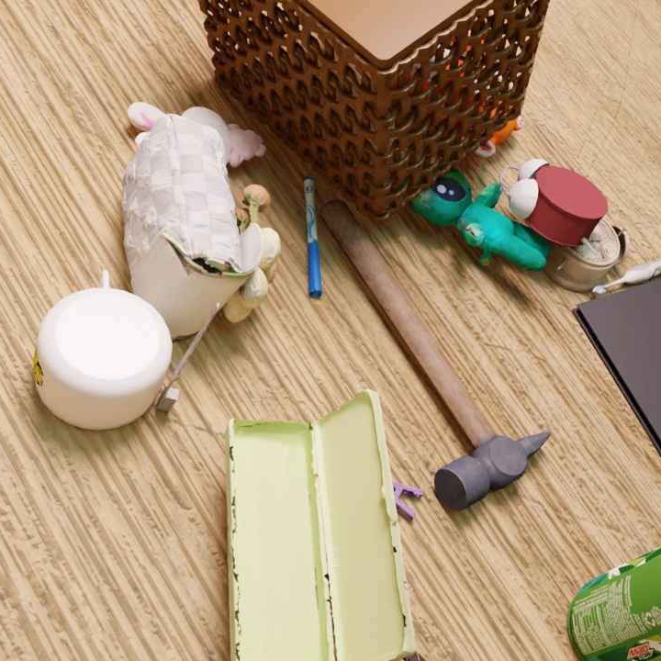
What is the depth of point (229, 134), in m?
0.78
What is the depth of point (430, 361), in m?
0.77
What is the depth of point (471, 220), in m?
0.84
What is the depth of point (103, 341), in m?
0.60
